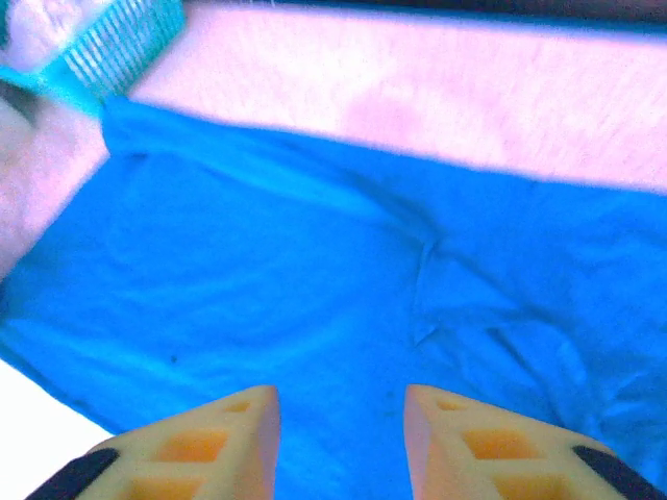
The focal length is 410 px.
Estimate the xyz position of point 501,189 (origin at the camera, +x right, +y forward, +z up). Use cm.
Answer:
(15.0, 36.6, 5.9)

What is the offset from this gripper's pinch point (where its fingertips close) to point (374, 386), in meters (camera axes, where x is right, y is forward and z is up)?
(0.029, 0.224, -0.069)

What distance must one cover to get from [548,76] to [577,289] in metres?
0.229

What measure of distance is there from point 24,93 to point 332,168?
491 millimetres

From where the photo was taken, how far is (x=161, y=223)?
0.433 metres

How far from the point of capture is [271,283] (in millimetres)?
374

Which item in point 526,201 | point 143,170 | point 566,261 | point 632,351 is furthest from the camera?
point 143,170

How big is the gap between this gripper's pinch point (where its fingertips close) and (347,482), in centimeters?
24.0

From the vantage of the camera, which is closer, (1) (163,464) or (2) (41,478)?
(1) (163,464)

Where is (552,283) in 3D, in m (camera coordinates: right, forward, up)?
(0.173, 0.323, -0.024)

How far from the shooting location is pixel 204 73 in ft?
1.723

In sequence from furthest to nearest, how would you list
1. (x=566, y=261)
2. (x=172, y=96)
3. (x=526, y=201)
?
(x=172, y=96) > (x=526, y=201) > (x=566, y=261)

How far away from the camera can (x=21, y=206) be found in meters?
0.494

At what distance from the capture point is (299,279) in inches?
14.54

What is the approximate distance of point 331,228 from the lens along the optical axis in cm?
38.3

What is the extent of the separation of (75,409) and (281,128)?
0.341 meters

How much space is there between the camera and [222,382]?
0.342 m

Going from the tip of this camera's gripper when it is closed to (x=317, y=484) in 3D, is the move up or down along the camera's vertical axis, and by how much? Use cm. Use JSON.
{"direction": "down", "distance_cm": 13.5}

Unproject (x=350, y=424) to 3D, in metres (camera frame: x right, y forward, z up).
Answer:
(0.012, 0.309, -0.130)

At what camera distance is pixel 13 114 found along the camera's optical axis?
0.520 m

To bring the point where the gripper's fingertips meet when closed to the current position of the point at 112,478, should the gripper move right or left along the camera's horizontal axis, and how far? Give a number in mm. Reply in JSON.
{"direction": "left", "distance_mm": 33}

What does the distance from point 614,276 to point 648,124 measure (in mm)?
159

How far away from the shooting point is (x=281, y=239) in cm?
39.1

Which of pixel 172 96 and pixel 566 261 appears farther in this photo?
pixel 172 96

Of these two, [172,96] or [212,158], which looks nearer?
[212,158]

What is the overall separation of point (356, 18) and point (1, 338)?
0.540 metres

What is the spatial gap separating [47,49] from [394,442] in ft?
2.118
